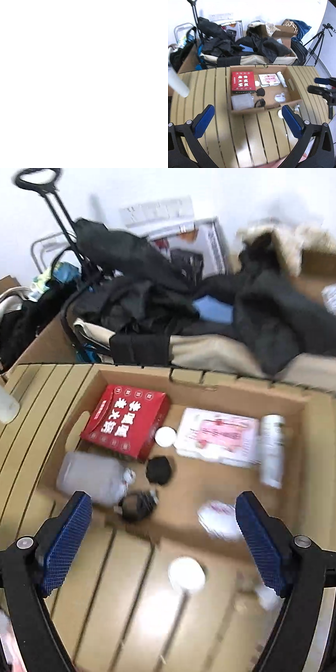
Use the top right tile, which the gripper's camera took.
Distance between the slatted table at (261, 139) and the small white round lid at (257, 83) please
26.3cm

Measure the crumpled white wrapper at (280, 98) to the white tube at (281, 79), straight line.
10.5cm

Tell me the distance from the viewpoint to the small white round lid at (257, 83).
39.2cm

